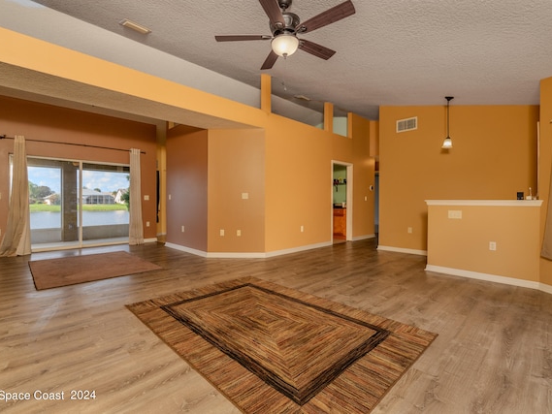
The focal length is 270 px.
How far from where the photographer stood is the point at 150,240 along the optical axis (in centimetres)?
769

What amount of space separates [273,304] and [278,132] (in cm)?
385

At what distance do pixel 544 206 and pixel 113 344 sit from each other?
535cm

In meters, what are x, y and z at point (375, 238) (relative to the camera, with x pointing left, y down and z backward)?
(-3.06, 0.95, -8.53)

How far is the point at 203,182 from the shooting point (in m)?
5.71

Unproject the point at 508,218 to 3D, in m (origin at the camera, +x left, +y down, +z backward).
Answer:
(-3.35, 0.17, -4.04)

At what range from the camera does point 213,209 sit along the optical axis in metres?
5.61

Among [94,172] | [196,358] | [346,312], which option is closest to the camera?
[196,358]

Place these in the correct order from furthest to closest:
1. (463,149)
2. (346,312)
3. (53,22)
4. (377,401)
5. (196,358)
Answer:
(463,149)
(53,22)
(346,312)
(196,358)
(377,401)

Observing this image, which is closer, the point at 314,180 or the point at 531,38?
the point at 531,38

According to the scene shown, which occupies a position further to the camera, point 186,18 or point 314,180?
point 314,180

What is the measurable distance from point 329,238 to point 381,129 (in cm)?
297

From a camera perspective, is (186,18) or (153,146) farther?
(153,146)

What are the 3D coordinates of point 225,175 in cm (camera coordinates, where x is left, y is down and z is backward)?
(104, -64, -559)

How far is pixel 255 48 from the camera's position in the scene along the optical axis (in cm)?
416

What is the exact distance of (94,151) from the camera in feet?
22.5

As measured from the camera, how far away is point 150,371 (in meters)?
1.87

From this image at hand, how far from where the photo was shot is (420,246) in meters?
6.16

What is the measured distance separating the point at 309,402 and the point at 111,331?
6.14 feet

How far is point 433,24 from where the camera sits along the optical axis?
3.17m

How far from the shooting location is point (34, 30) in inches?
139

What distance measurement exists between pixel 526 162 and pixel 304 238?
14.7 feet

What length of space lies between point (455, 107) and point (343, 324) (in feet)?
18.0
